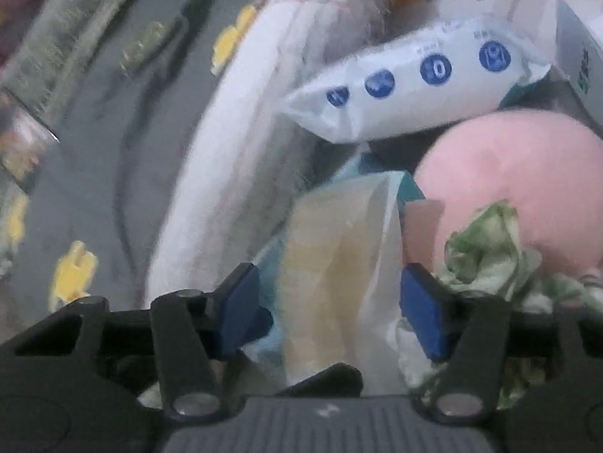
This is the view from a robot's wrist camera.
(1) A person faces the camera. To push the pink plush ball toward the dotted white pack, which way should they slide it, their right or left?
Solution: Right
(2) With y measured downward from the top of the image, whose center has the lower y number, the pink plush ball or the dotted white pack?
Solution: The dotted white pack
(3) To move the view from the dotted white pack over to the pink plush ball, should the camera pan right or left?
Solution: Right
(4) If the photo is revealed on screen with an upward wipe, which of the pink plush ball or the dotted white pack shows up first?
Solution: The pink plush ball
